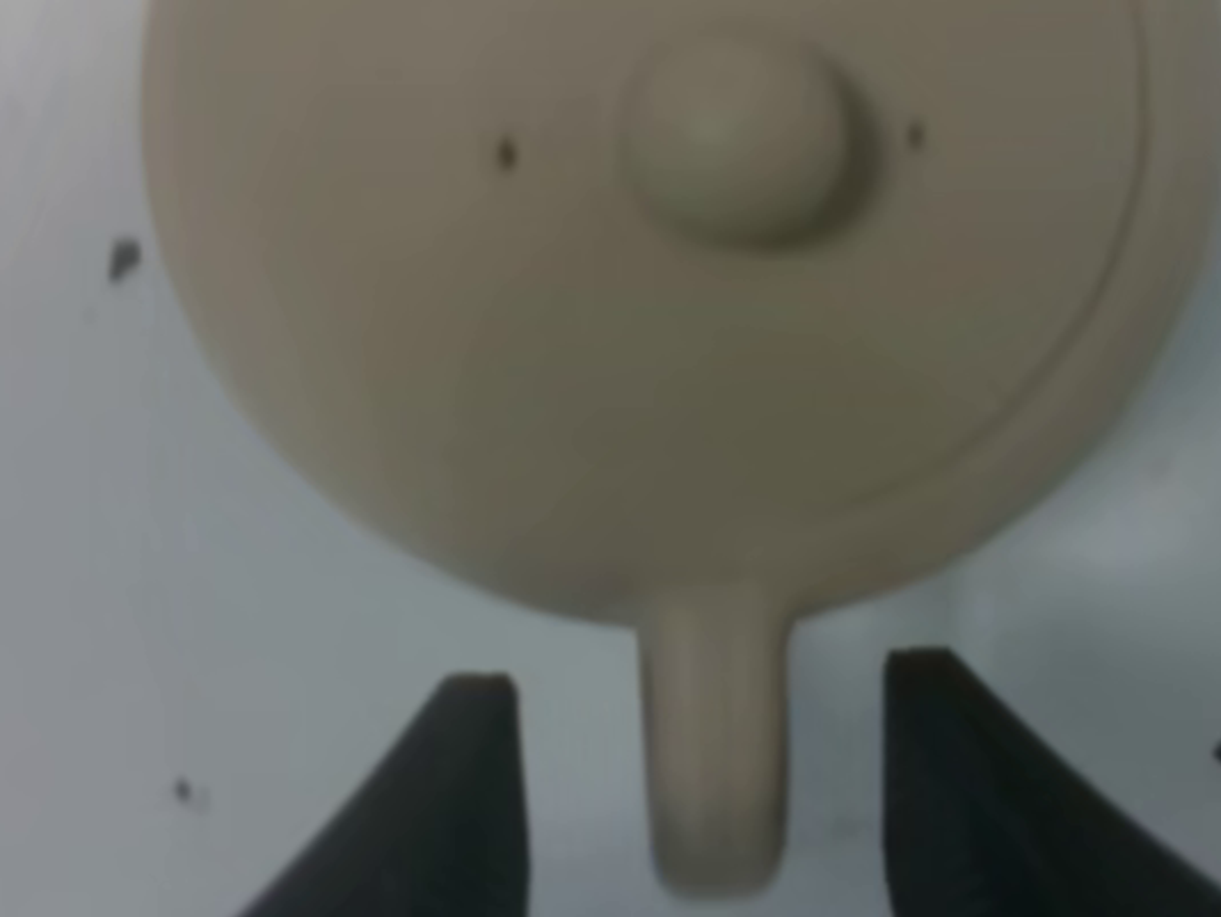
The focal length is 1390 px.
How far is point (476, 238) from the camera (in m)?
0.109
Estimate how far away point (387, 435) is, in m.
0.116
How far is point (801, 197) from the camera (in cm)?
10.5
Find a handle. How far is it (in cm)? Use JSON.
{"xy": [712, 646], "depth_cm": 11.6}
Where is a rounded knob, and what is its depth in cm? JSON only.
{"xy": [737, 147], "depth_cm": 10.3}
